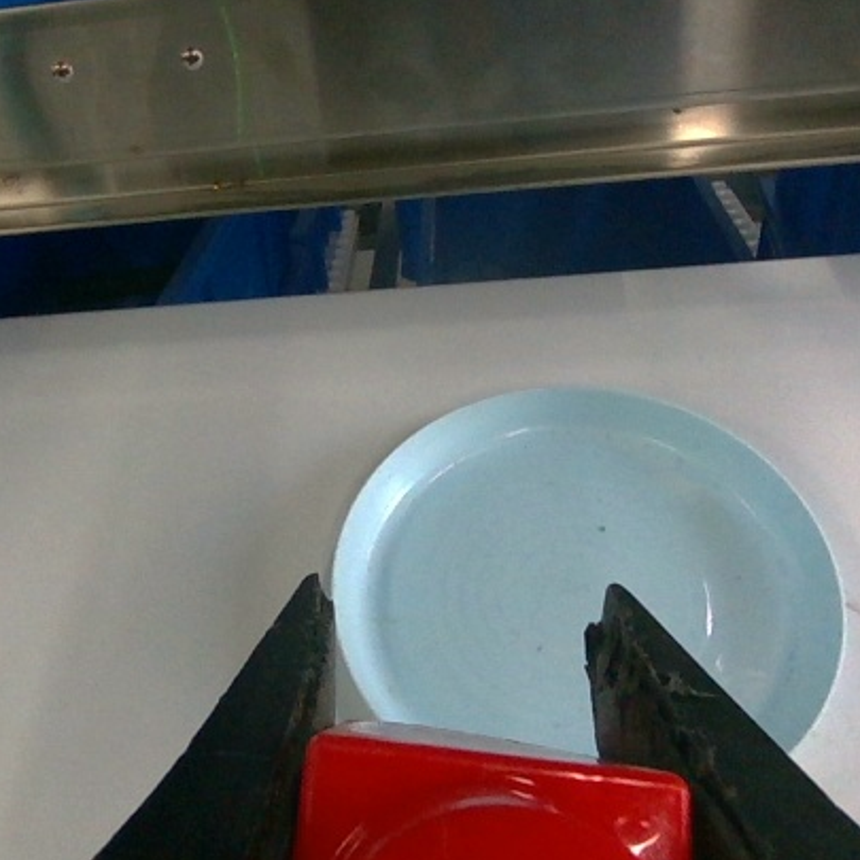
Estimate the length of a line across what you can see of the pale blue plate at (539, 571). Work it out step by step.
True size: about 18.6 cm
Edges: (332, 571), (835, 571)
Size in the image = 835 - 332 = 503 px
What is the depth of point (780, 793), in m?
0.067
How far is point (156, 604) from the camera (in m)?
0.353
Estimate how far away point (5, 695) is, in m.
0.333
